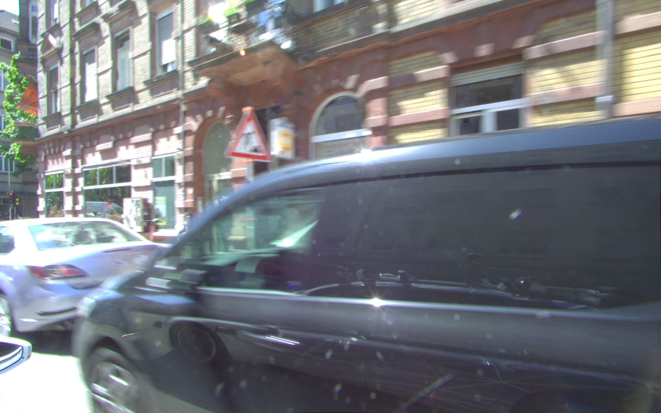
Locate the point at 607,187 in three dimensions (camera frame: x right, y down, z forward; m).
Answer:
(0.82, -0.07, 1.00)

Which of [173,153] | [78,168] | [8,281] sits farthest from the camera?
[78,168]

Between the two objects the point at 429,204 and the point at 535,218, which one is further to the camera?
the point at 429,204

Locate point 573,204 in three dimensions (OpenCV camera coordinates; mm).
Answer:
(787, -26, 1096)

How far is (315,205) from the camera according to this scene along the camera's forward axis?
1.59 metres

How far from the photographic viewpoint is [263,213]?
1729 mm

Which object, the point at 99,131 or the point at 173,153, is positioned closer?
the point at 173,153

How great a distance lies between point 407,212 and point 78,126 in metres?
16.1

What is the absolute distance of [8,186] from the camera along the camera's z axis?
30847 mm

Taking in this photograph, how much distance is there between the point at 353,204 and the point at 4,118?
140ft

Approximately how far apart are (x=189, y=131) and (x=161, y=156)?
1659 millimetres

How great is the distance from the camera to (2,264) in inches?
163

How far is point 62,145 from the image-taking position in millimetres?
13774

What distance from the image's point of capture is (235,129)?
5.49m

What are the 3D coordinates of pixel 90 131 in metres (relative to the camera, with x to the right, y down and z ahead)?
(-9.09, -2.96, 12.77)

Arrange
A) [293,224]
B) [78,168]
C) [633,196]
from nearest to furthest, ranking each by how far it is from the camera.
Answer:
1. [633,196]
2. [293,224]
3. [78,168]

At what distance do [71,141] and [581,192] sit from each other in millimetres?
17023

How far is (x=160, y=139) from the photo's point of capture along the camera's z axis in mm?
10474

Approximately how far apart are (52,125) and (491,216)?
60.7ft

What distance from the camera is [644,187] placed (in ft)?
3.44

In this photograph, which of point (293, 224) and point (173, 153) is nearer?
point (293, 224)

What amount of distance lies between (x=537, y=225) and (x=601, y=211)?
0.19m

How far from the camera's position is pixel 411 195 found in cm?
134
